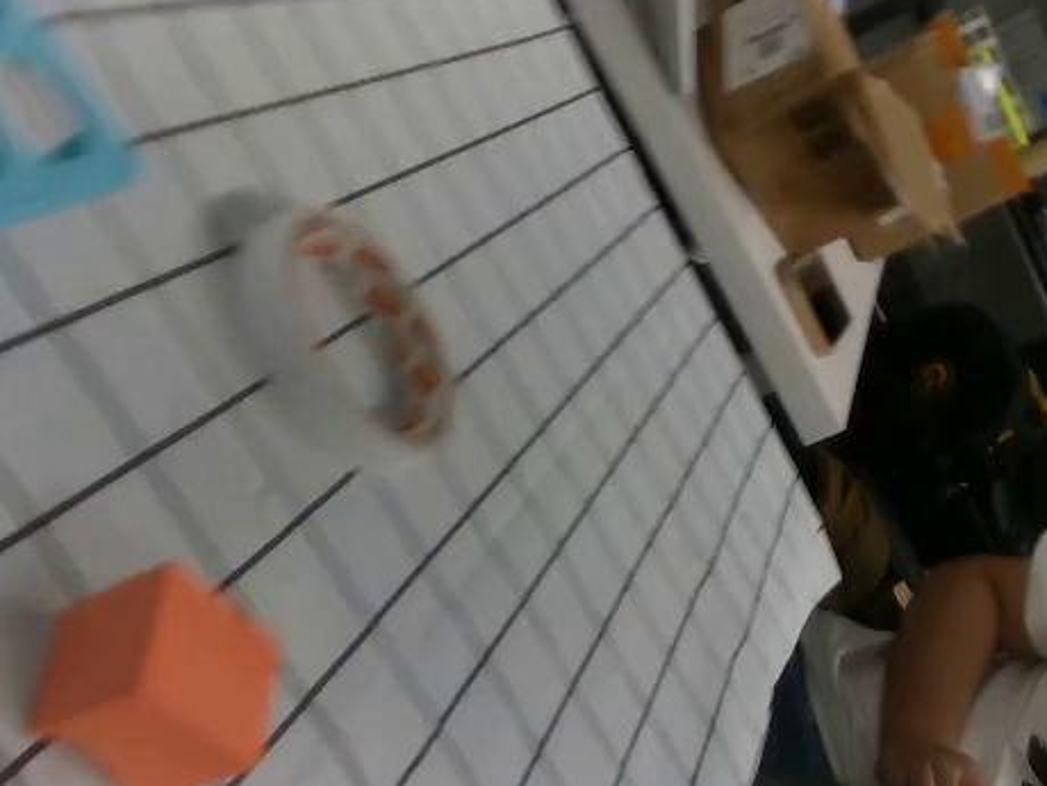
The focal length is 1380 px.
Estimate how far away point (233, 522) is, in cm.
39.5
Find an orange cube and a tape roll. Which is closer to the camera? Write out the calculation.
Orange cube: pixel (160, 673), depth ≈ 28.9 cm
Tape roll: pixel (306, 256), depth ≈ 48.0 cm
Comparison: 28.9 < 48.0
Answer: orange cube
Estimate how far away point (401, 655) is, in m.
0.443
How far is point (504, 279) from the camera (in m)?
0.647
